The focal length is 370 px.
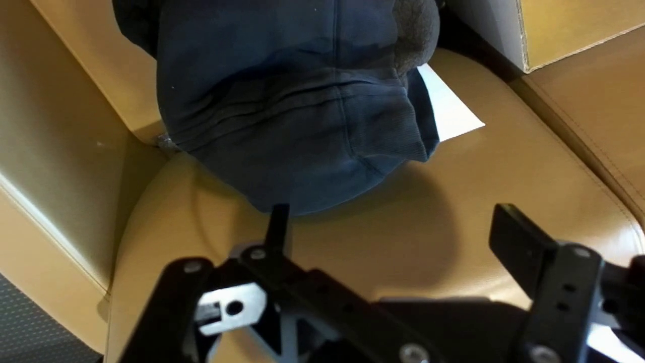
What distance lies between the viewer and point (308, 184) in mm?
368

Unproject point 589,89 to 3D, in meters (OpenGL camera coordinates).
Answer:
(0.290, 0.101, -0.404)

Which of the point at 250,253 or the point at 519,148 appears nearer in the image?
the point at 250,253

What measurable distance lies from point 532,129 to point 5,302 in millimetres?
1633

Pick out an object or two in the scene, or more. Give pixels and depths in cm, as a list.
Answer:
- white card [449, 109]: 41.9 cm

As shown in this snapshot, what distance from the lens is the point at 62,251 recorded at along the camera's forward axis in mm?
450

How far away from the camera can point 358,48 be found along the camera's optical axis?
38.0cm

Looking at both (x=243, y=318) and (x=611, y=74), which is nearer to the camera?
(x=243, y=318)

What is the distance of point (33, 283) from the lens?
0.467m

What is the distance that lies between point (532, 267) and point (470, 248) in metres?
0.237

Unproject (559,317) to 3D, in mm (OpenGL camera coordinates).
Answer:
(51, -29, -80)

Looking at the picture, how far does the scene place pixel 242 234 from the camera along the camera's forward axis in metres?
0.438

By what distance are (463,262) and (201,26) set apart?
33.6 centimetres

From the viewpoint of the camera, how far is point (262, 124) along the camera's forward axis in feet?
1.202

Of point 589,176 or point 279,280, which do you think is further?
point 589,176

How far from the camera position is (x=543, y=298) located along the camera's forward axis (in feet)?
0.289

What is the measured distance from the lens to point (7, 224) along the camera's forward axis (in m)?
0.425

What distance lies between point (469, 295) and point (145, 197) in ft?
1.550
